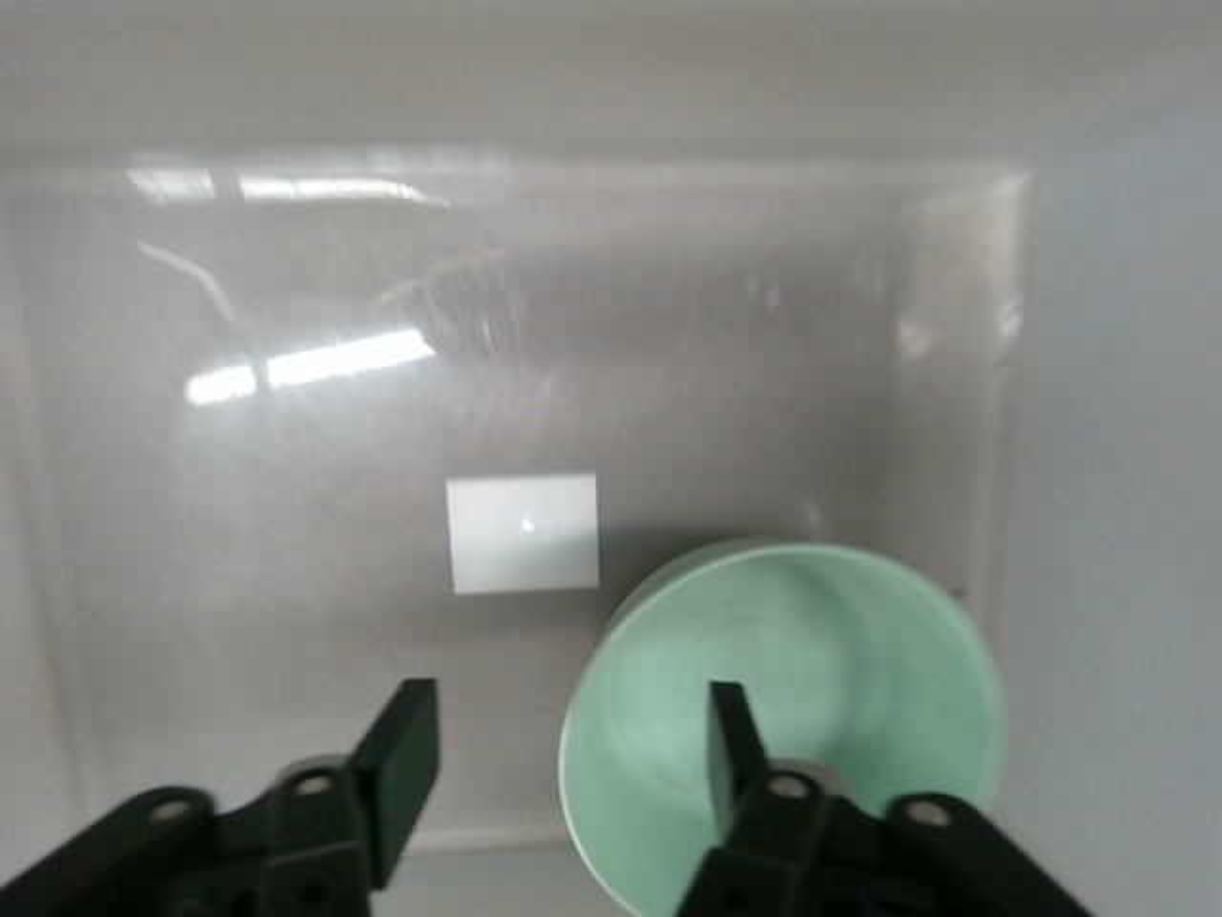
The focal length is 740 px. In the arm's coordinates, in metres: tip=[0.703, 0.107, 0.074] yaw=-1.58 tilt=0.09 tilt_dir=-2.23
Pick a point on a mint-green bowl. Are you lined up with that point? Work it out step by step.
Mint-green bowl: pixel (800, 690)
Spot straight below the gripper: (567, 627)
Offset right in the picture ≈ 0.076 m
Offset up in the picture ≈ -0.026 m
Picture right, in the arm's axes = (cos(yaw), sin(yaw)) = (cos(-1.58), sin(-1.58)) = (-0.009, -1.000)
Picture up, in the arm's axes = (-sin(yaw), cos(yaw)) = (1.000, -0.009)
Move = offset right × picture right + offset up × picture up = 0.076 × (-0.009, -1.000) + (-0.026) × (1.000, -0.009) = (-0.027, -0.076) m
Goal = tip + move = (0.703, 0.107) + (-0.027, -0.076) = (0.676, 0.031) m
Distance to move = √((-0.027)² + (-0.076)²) = 0.081 m
Lined up (within 0.02 m)? 0.081 ≥ 0.02, so no
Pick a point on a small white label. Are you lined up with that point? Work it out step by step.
Small white label: pixel (522, 533)
Spot straight below the gripper: (567, 627)
Offset right in the picture ≈ -0.013 m
Offset up in the picture ≈ 0.032 m
Picture right, in the arm's axes = (cos(yaw), sin(yaw)) = (cos(-1.58), sin(-1.58)) = (-0.009, -1.000)
Picture up, in the arm's axes = (-sin(yaw), cos(yaw)) = (1.000, -0.009)
Move = offset right × picture right + offset up × picture up = -0.013 × (-0.009, -1.000) + 0.032 × (1.000, -0.009) = (0.032, 0.013) m
Goal = tip + move = (0.703, 0.107) + (0.032, 0.013) = (0.735, 0.120) m
Distance to move = √(0.032² + 0.013²) = 0.035 m
Lined up (within 0.02 m)? 0.035 ≥ 0.02, so no
